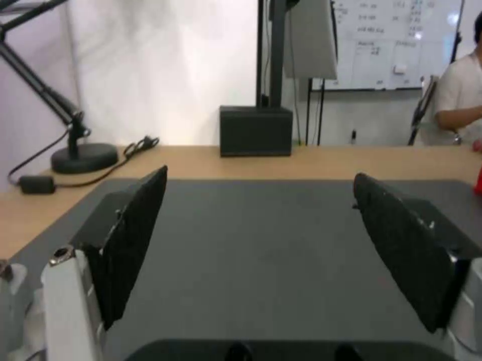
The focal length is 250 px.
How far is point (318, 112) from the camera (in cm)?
298.0
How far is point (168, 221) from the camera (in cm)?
38.6
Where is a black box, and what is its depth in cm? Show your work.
Position in the image: (251, 132)
Endpoints: (220, 131), (291, 131)
Size in the image = 291 - 220 = 71 px
True size ≈ 19.5 cm
Depth = focal length * true size / size in the image = 250 * 19.5 / 71 = 68.7 cm
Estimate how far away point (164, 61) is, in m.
0.726
